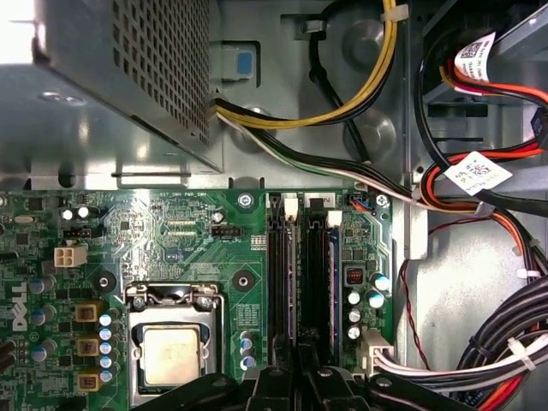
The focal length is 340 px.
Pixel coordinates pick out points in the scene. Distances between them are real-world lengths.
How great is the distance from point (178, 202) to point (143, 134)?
0.10 meters

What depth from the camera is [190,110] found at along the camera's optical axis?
116 mm

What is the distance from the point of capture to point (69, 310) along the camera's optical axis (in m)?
0.18

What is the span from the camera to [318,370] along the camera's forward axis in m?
0.11

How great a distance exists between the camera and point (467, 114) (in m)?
0.19

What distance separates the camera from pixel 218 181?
0.621 ft

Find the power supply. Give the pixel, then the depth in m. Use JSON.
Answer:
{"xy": [104, 94], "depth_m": 0.055}

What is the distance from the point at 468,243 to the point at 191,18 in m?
0.19

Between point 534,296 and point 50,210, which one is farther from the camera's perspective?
point 50,210

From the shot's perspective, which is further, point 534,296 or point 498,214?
point 498,214

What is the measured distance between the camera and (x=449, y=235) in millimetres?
197

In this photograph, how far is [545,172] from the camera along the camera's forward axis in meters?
0.10

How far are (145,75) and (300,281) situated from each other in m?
0.12

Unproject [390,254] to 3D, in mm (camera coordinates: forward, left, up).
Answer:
(183, -64, -24)

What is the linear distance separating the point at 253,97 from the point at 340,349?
0.14 meters

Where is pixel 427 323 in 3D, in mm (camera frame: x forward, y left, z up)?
(197, -90, -66)

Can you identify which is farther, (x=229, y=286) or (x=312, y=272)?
(x=229, y=286)

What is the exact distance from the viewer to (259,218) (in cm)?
18.2
